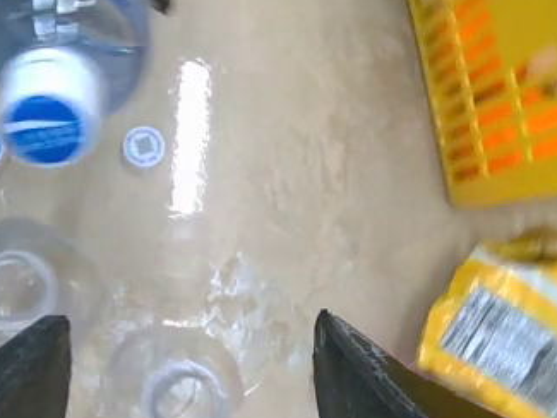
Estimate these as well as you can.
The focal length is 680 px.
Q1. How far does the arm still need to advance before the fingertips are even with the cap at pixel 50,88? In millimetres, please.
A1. 80 mm forward.

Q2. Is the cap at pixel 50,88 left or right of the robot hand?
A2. Left, I think.

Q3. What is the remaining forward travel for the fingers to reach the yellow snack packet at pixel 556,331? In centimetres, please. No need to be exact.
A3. About 17 cm along the axis.

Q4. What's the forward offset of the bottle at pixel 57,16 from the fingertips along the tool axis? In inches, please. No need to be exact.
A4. 4 in.

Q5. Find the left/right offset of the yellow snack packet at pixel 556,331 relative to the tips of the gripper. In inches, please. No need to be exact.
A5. Approximately 10 in to the right.

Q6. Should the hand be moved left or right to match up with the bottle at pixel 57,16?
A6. My answer: left.

